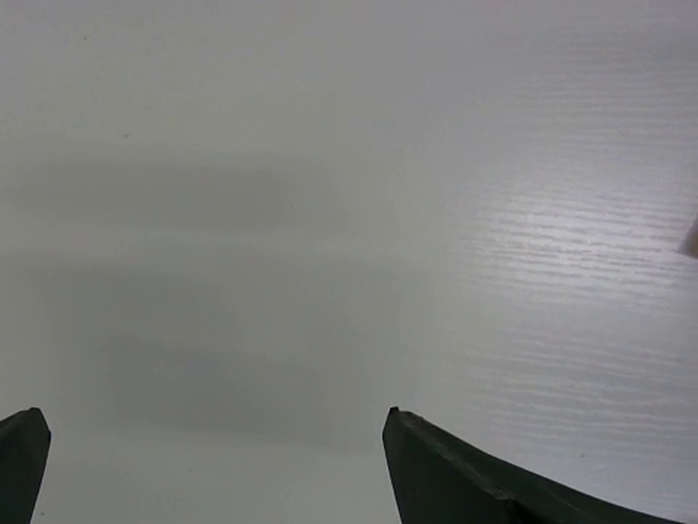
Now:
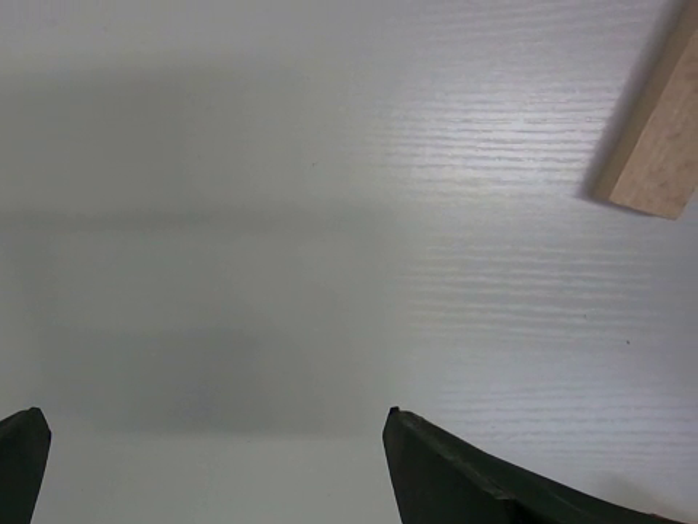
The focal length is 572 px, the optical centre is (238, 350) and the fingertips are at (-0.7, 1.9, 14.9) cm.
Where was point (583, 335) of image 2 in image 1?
[674, 377]
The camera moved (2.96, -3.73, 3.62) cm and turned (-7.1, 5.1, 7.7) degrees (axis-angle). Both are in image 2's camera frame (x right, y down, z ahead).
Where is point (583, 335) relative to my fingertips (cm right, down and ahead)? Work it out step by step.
In image 1: (674, 377)
Lens distortion: small
Without the rotation = (674, 377) rotated by (7.1, -5.1, -7.7) degrees = (597, 254)
Shift in y = 254 - 335 = -81 px
Pixels from centre = 254 - 350 = -96 px
Depth = (focal length * move down - pixels from centre * move ahead) / shift = (572 * (-3.73) - (-96) * 3.62) / (-81) = (-2133.56 - (-347.52)) / (-81) = -1786.04 / (-81) = 22.0 cm
Right of the camera: about 13.5 cm
Down from the camera: about -0.6 cm
From the fingertips = (right, down, depth) - fingertips = (13.5, -0.6, 22.0) - (-0.7, 1.9, 14.9) = (14.2, -2.5, 7.1) cm
Would closing now pinch that exact spot? no
